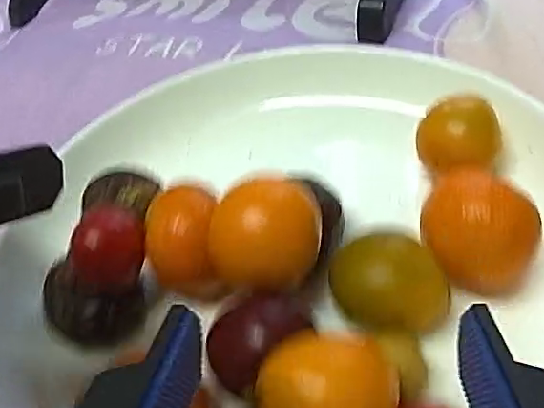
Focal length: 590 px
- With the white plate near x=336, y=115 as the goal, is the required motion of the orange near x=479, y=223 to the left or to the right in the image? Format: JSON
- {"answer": "left"}
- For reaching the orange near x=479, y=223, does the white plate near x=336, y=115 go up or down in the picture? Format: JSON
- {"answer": "down"}
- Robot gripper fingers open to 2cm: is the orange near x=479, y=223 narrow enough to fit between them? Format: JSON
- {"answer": false}
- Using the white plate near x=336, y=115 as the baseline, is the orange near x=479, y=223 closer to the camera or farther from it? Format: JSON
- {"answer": "closer"}
